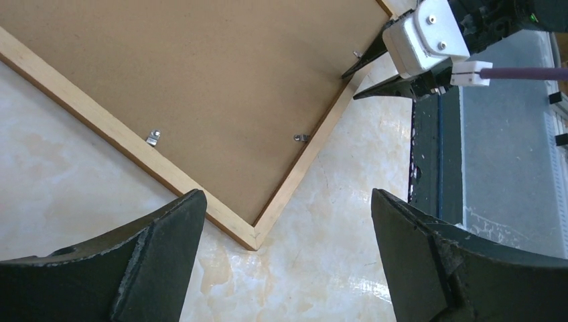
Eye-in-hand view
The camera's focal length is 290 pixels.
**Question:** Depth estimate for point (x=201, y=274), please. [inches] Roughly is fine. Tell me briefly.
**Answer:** The camera is separated from point (x=201, y=274) by 10 inches.

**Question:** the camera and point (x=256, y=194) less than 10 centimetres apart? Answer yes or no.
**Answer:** No.

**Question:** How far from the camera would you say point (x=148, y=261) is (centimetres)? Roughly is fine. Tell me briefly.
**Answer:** The camera sees point (x=148, y=261) at a depth of 9 centimetres.

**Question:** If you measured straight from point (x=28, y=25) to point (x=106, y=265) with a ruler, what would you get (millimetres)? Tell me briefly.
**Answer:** Taking depth into account, point (x=28, y=25) and point (x=106, y=265) are 262 millimetres apart.

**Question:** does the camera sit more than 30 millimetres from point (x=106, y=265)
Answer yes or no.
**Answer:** Yes.

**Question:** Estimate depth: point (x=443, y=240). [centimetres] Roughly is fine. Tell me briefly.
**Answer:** From the lens, point (x=443, y=240) is about 8 centimetres away.

